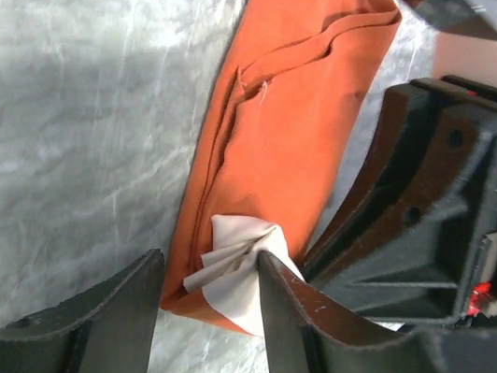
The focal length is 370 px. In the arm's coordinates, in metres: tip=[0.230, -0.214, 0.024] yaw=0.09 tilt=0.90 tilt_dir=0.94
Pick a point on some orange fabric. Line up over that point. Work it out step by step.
Orange fabric: at (310, 46)
Where the gripper would land: (190, 249)
Offset right in the image: about 0.063 m
Offset up in the image: about 0.089 m
Image right, in the arm's axes = (cos(yaw), sin(yaw)) = (cos(0.09), sin(0.09)) = (0.996, 0.090)
Image up, in the arm's axes = (-sin(yaw), cos(yaw)) = (-0.090, 0.996)
Move = offset right * image right + offset up * image up = 0.063 * (0.996, 0.090) + 0.089 * (-0.090, 0.996) = (0.055, 0.094) m
New position = tip + move = (0.230, -0.214) + (0.055, 0.094) = (0.285, -0.120) m
Distance to move = sqrt(0.055^2 + 0.094^2) = 0.109 m
Already lined up (within 0.02 m)? 0.109 >= 0.02, so no
